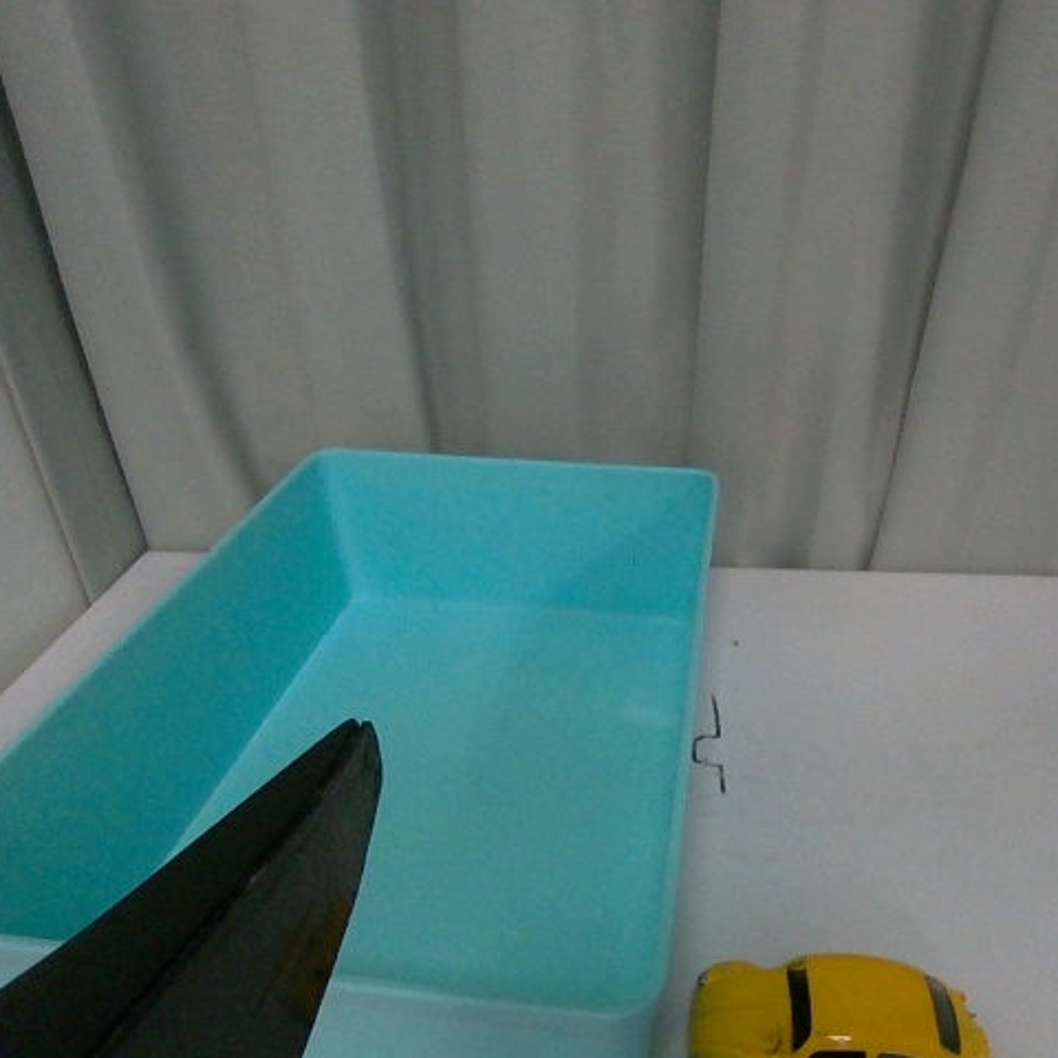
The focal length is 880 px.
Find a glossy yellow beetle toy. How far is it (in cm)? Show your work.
Location: (836, 1008)
Edges: (691, 1006), (966, 1006)
Size in pixels = 966 - 691 = 275 px
True size ≈ 9.9 cm
Distance from the camera = focal length × true size / size in pixels = 880 × 9.9 / 275 = 31.7 cm
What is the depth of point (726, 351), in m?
0.511
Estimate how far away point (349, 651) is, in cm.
52.0
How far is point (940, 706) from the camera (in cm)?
49.1
